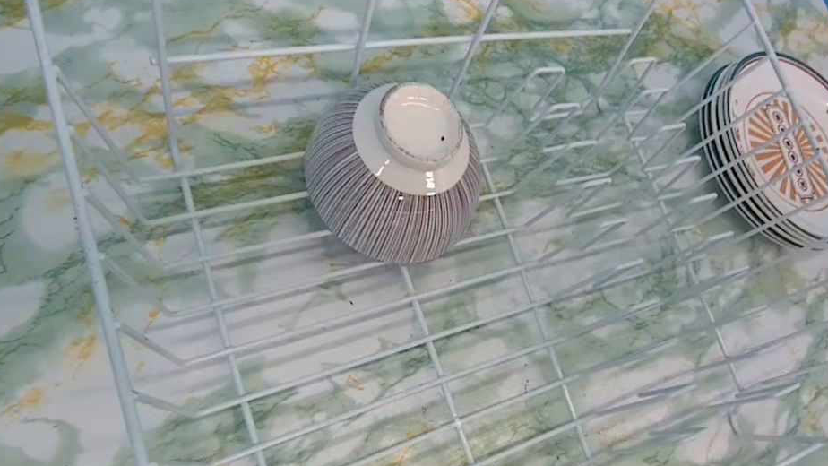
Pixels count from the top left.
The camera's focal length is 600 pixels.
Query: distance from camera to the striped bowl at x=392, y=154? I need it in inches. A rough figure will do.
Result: About 13 in.
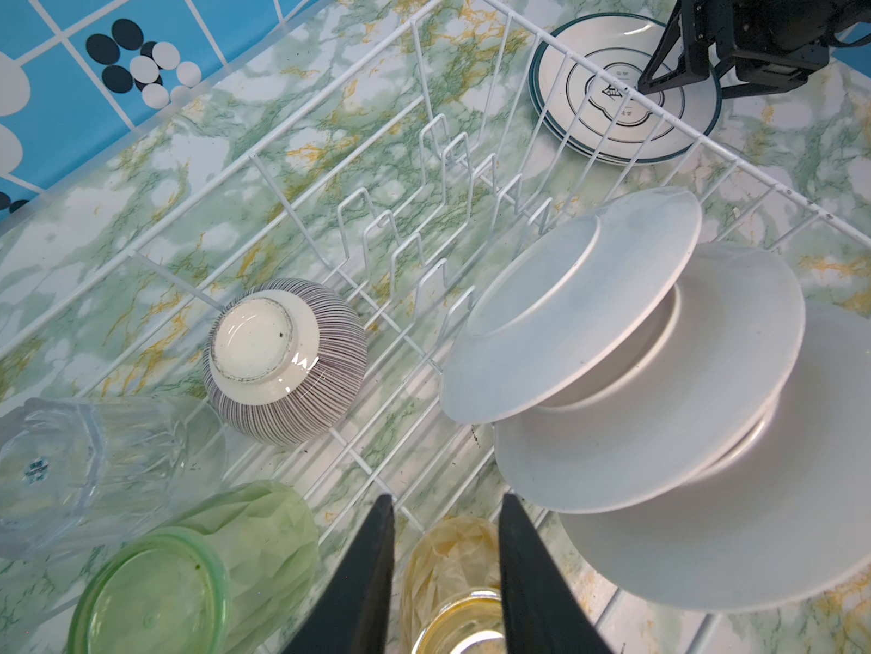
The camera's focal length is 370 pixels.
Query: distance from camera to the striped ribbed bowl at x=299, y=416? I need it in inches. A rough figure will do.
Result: About 9 in.
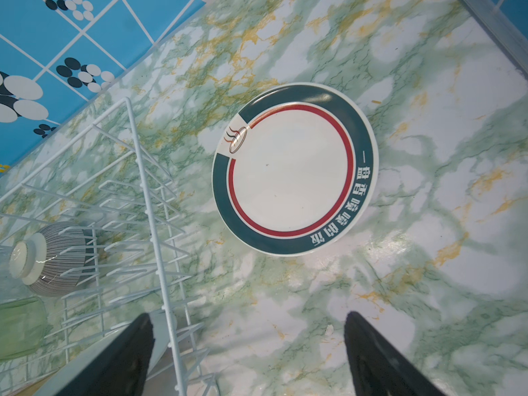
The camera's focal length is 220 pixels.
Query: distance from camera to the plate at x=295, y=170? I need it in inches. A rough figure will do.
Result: About 10 in.
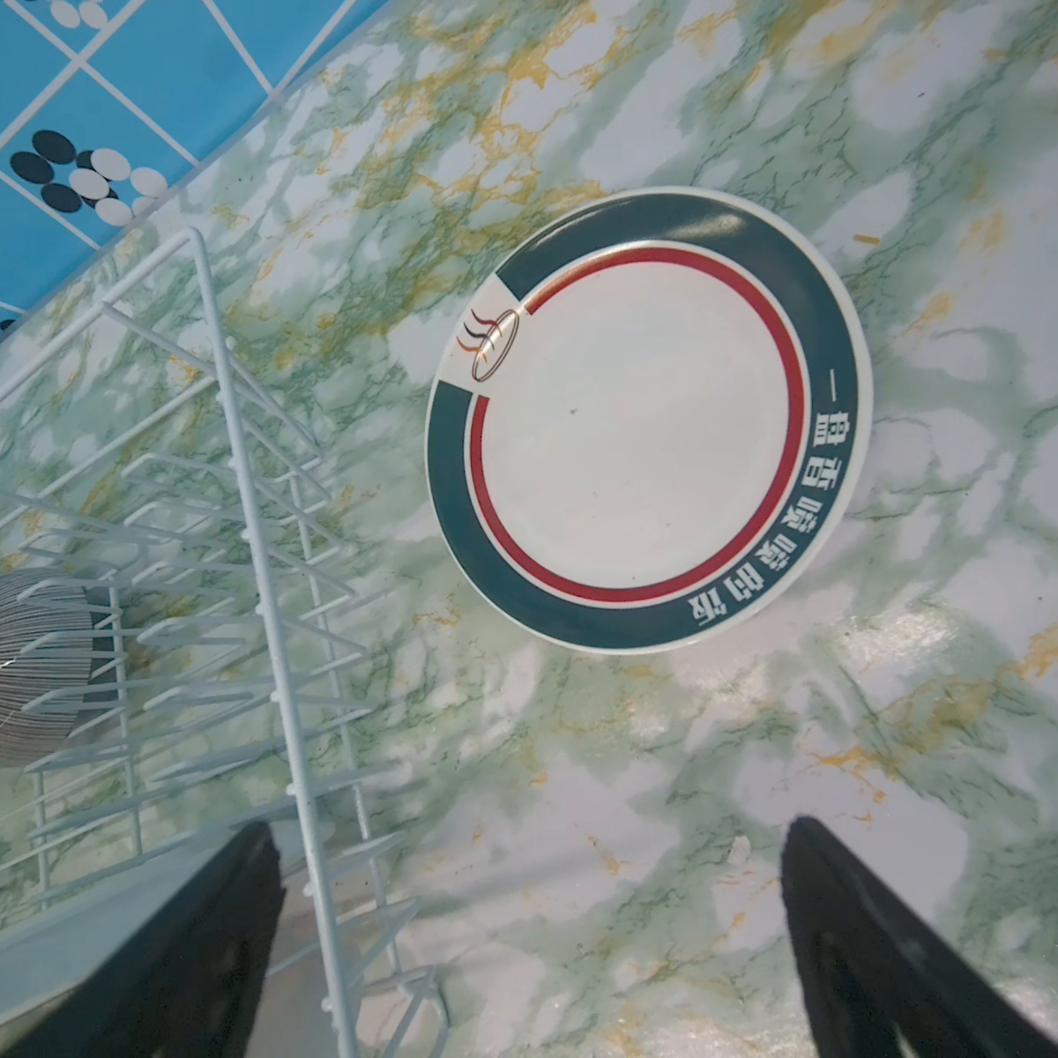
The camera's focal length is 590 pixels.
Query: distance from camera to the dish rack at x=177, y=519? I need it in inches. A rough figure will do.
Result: About 15 in.
